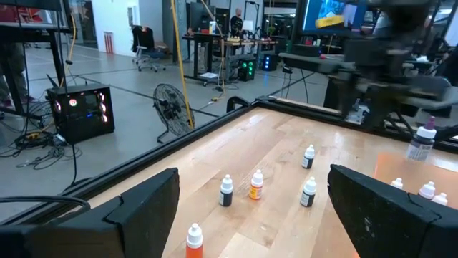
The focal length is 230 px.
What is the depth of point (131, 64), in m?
4.86
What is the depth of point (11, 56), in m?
2.10
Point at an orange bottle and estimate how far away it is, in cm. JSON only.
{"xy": [195, 239], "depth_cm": 25.3}
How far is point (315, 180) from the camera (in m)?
0.43
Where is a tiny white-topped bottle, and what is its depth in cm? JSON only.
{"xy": [309, 155], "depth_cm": 45.9}
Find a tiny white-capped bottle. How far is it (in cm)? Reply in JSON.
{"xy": [308, 197], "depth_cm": 35.8}
